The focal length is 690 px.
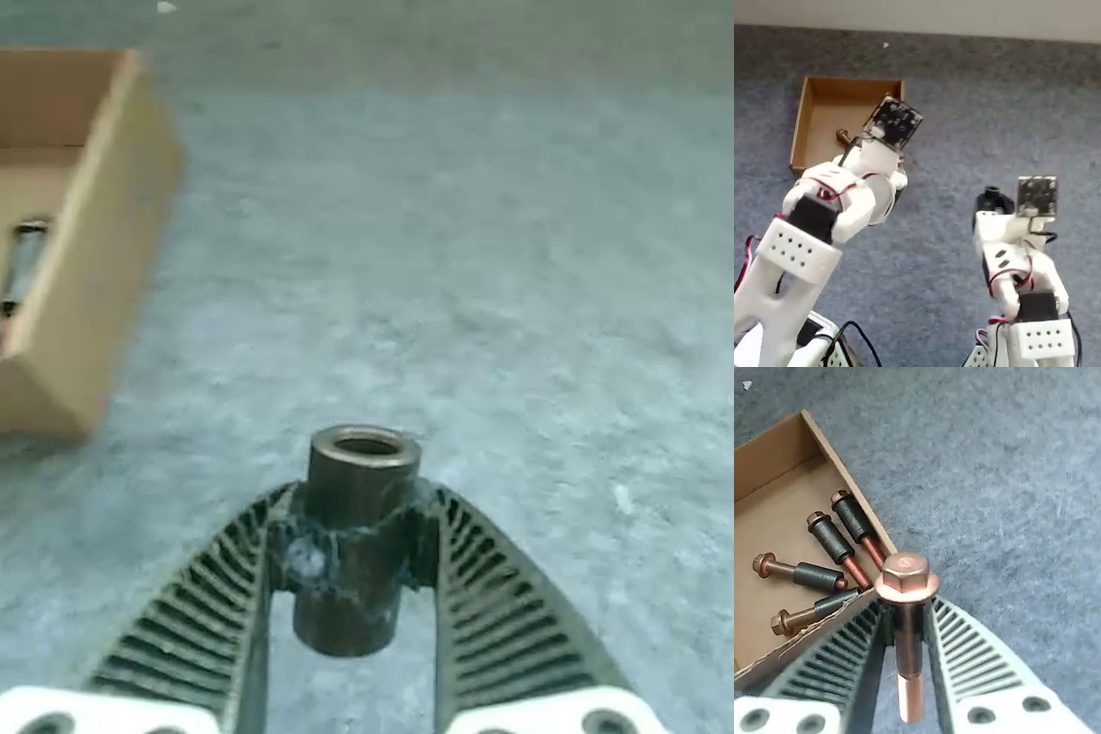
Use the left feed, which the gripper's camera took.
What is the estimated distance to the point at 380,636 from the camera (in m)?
0.11

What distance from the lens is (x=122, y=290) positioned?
10.20 inches

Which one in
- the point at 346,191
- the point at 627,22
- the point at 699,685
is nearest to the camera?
the point at 699,685

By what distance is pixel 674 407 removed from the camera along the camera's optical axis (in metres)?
0.23

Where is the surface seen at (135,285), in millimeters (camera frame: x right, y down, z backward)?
(-89, -31, -269)

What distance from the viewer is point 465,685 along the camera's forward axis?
7.9 centimetres

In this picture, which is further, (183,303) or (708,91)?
(708,91)

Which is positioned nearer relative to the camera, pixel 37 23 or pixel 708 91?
pixel 708 91

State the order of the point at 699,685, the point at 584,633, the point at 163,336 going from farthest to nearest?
the point at 163,336 > the point at 699,685 > the point at 584,633

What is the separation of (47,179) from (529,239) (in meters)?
0.21

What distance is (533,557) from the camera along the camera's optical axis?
7.99 inches

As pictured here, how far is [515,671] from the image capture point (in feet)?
0.26

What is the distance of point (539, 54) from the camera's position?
33.7cm

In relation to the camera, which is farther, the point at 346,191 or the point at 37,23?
the point at 37,23

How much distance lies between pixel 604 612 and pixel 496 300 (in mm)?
116

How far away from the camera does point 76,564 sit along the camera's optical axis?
0.21 meters

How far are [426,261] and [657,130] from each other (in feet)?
0.41

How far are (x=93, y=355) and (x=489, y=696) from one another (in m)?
0.20

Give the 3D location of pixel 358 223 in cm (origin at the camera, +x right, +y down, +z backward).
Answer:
(-0.3, -5.9, -28.7)

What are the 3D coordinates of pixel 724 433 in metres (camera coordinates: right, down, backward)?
(0.116, 0.022, -0.220)

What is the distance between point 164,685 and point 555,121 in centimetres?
29.5

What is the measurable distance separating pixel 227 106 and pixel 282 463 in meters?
0.20

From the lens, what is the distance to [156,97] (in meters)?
0.29
